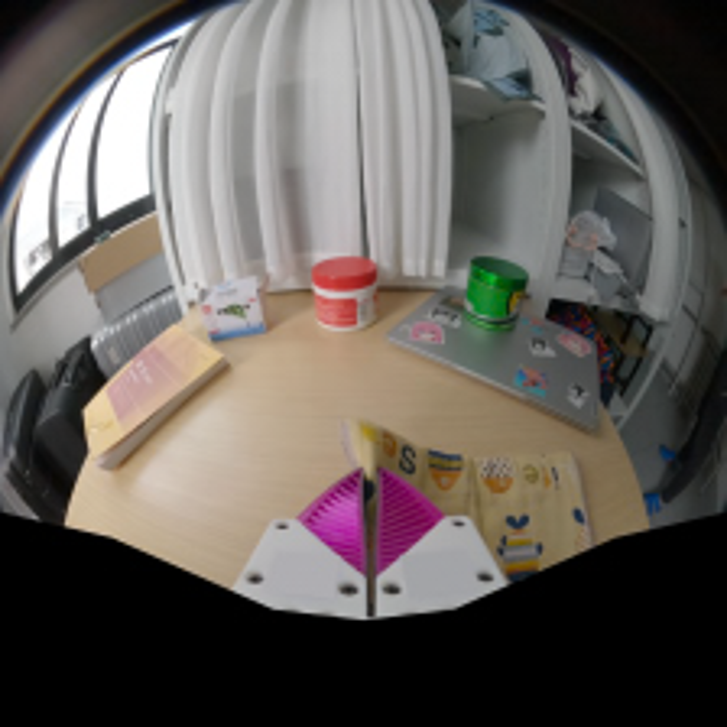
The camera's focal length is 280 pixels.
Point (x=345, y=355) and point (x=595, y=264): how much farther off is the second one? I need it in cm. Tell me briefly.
Something like 8.9 centimeters.
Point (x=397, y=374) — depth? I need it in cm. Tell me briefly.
It's about 34.4 centimeters away.
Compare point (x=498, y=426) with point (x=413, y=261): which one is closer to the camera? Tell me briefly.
Point (x=498, y=426) is nearer.
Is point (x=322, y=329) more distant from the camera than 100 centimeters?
No.
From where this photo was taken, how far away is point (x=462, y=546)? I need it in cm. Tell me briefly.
Close to 7.7 centimeters.
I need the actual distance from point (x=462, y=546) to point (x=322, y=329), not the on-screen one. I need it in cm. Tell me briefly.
About 38.1 centimeters, straight-line.
